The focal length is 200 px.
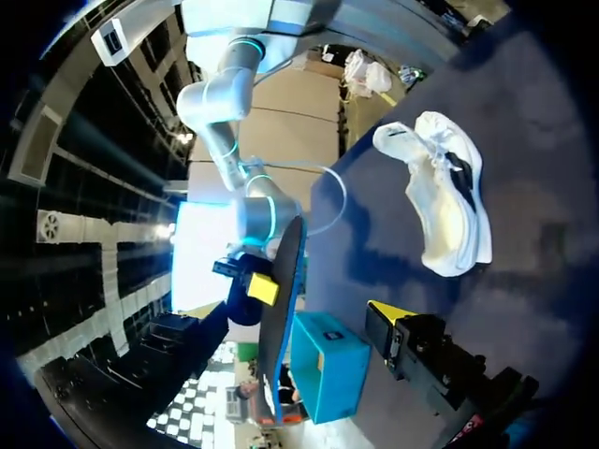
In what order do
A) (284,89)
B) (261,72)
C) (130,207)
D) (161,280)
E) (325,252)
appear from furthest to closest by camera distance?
(161,280) → (130,207) → (284,89) → (325,252) → (261,72)

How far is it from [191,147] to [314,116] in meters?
4.99

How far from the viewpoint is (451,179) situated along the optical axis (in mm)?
197

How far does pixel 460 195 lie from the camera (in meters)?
0.19

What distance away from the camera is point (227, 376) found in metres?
4.94

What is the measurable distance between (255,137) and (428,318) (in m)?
2.44

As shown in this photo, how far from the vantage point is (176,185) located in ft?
16.67

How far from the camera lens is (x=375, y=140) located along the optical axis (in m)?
0.24

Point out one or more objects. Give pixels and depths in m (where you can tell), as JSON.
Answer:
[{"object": "flat black insole", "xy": [279, 337], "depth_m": 0.147}, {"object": "white lace-up sneaker", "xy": [440, 201]}]

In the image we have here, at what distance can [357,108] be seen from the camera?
2.09 metres

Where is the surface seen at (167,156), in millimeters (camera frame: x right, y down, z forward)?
(-3903, -2164, 4686)

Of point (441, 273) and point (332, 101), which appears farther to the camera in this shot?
point (332, 101)

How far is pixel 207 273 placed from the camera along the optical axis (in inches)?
64.43

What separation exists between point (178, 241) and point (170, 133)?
4954mm

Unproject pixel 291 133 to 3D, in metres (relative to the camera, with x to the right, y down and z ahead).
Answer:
(-0.078, -1.189, 2.255)

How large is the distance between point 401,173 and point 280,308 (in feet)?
1.34

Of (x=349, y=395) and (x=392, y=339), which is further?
(x=349, y=395)

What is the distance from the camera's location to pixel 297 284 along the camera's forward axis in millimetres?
152
